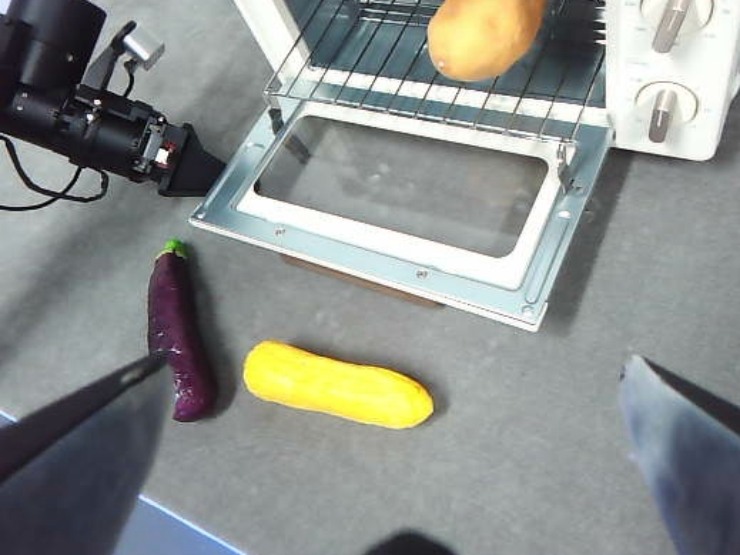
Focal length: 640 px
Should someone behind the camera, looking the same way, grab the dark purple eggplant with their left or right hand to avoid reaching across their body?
left
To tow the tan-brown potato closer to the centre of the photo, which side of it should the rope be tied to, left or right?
left
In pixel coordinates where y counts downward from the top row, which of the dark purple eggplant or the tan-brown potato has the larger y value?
the dark purple eggplant
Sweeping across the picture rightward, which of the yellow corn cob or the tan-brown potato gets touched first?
the yellow corn cob
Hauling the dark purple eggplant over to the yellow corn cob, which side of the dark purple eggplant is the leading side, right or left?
right
